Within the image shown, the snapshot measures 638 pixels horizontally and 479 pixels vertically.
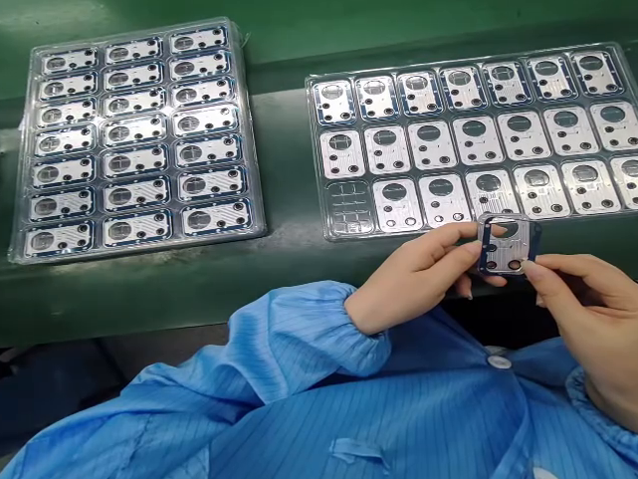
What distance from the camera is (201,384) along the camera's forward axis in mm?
267

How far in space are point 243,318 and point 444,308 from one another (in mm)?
227

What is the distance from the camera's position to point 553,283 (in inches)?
8.18

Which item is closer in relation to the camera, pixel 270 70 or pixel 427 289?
pixel 427 289

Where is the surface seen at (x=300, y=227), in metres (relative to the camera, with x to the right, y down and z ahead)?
(-0.016, -0.016, 0.306)

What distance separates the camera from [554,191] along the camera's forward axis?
0.260 m

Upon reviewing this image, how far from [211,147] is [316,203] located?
0.127 metres

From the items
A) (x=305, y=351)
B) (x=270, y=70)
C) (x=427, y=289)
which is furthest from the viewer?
(x=270, y=70)

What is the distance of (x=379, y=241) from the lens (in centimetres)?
29.1

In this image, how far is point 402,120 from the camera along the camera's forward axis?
0.290 meters

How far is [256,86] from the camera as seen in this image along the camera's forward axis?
33.0cm

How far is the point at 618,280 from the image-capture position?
0.609 ft

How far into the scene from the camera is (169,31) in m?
0.334

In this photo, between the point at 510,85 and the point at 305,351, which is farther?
the point at 510,85

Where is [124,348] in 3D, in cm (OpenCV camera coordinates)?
(-61.2, 44.8, 119.7)

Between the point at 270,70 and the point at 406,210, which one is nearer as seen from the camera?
the point at 406,210

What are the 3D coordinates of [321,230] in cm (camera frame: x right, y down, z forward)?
(0.4, -1.2, 30.0)

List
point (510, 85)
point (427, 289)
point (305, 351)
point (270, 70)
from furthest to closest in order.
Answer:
point (270, 70)
point (510, 85)
point (305, 351)
point (427, 289)

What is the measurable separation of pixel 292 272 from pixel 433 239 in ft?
0.455

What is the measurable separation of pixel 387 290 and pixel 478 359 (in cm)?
17.6

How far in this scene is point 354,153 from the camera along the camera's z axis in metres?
0.296

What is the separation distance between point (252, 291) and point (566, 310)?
0.247m

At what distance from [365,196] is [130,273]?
245 mm
